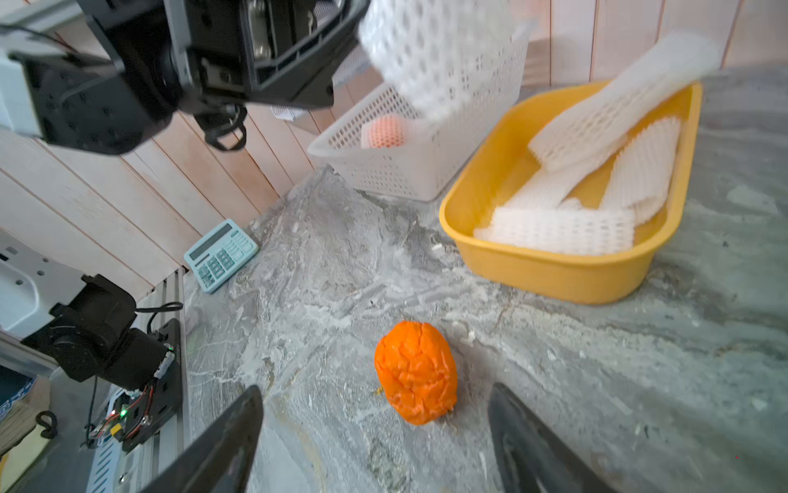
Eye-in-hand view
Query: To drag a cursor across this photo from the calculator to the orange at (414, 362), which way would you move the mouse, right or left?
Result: right
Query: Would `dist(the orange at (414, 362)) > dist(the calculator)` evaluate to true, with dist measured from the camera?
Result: no
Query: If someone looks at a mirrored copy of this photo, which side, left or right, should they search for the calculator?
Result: right
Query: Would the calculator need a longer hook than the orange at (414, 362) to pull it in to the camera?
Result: yes
